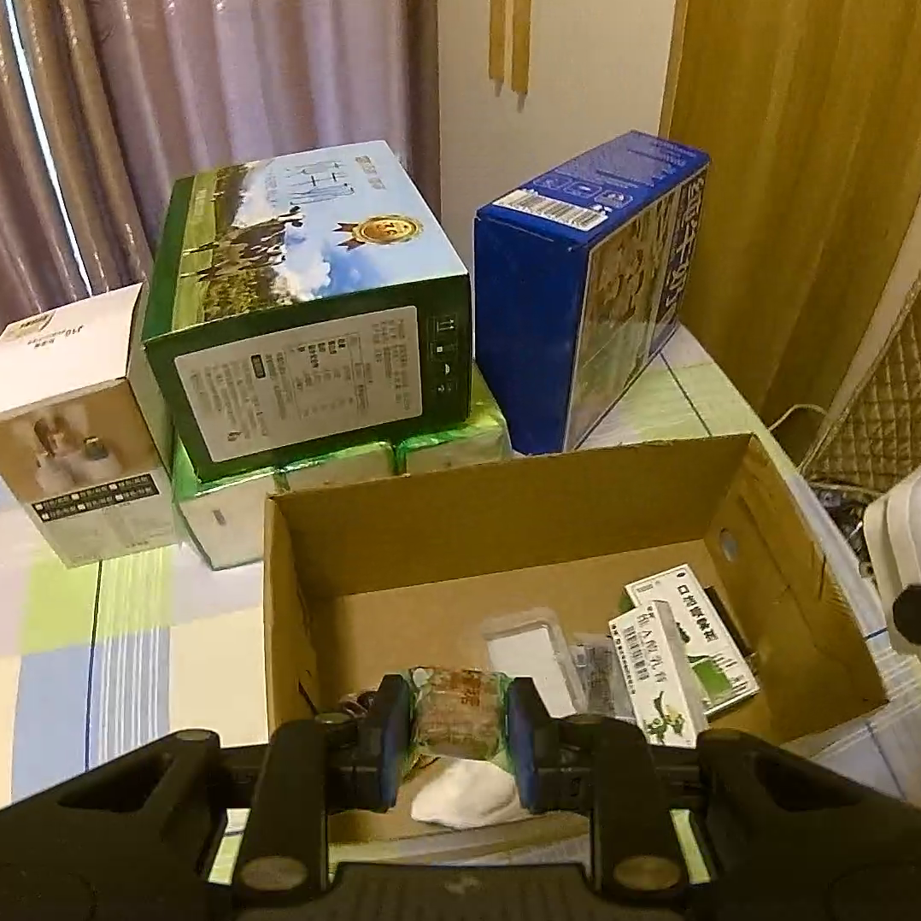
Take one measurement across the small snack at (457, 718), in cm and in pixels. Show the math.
Physical size ≈ 2.2 cm
Opposite edges: (455, 757), (460, 670)
Apparent size = √((460 − 455)² + (757 − 670)²) = 87 px
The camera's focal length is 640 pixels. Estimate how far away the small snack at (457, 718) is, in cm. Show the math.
Depth = focal length × physical size ÷ apparent size = 640 × 2.2 ÷ 87 = 16.2 cm
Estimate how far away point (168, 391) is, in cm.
35.4
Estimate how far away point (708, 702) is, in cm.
40.2
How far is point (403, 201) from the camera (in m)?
0.416
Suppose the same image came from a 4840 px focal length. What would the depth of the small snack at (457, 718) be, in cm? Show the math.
Depth = focal length × physical size ÷ apparent size = 4840 × 2.2 ÷ 87 = 122.4 cm
